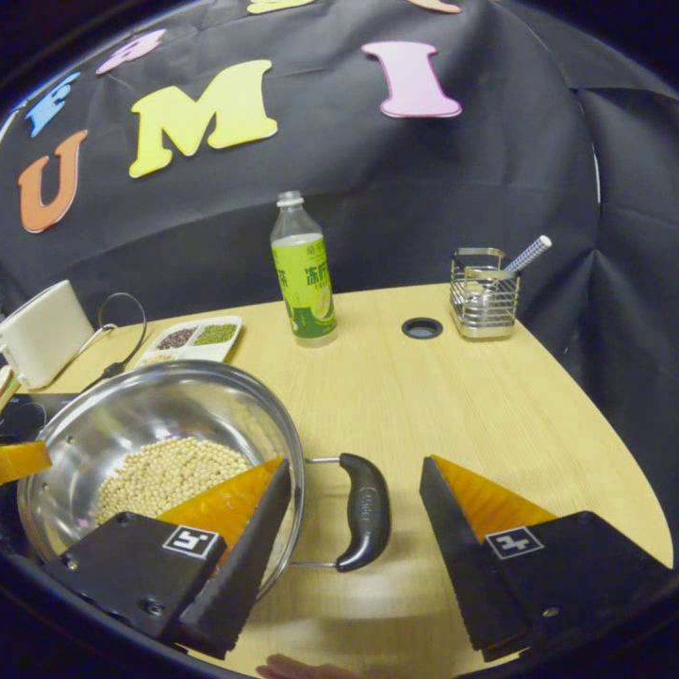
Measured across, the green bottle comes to 0.058 metres.
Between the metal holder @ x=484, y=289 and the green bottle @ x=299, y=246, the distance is 0.216 metres.
